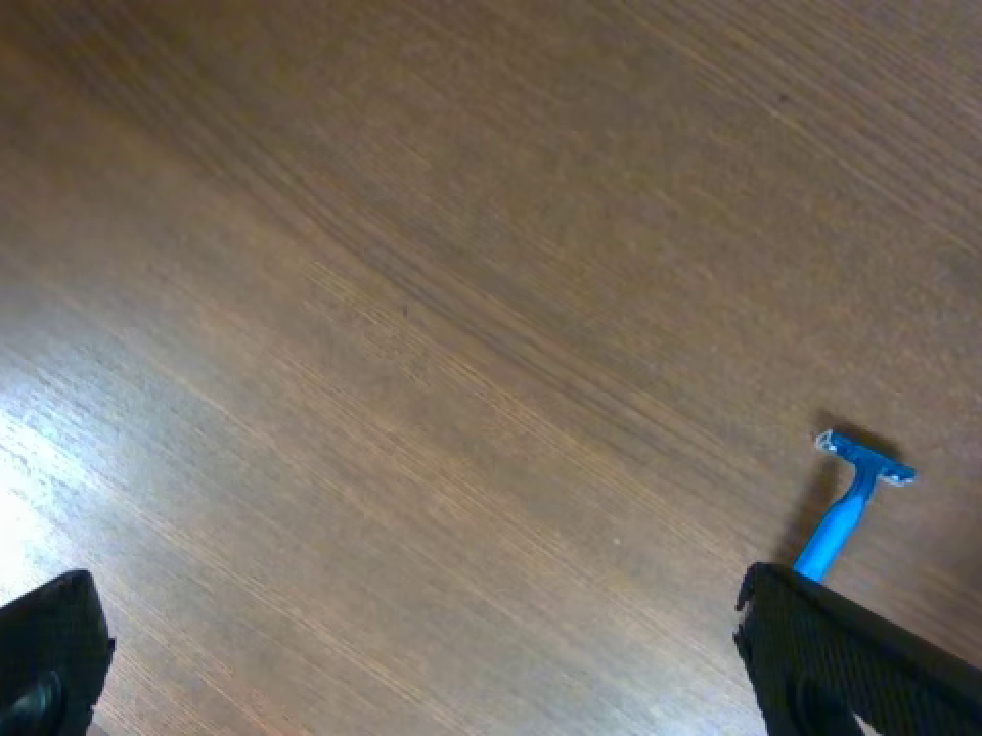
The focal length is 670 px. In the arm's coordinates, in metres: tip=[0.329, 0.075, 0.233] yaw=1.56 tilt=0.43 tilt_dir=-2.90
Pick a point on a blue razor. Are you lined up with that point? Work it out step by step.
Blue razor: at (876, 469)
Spot straight below the gripper: (486, 417)
Offset right in the image ≈ 0.182 m
Offset up in the image ≈ -0.020 m
Image right, in the arm's axes = (cos(yaw), sin(yaw)) = (cos(1.56), sin(1.56)) = (0.011, 1.000)
Image up, in the arm's axes = (-sin(yaw), cos(yaw)) = (-1.000, 0.011)
Move = offset right · image right + offset up · image up = 0.182 · (0.011, 1.000) + (-0.020) · (-1.000, 0.011) = (0.022, 0.182) m
Target = tip + move = (0.329, 0.075) + (0.022, 0.182) = (0.351, 0.257) m
Length of the move = √(0.022² + 0.182²) = 0.183 m
Lined up (within 0.02 m)? 0.183 ≥ 0.02, so no
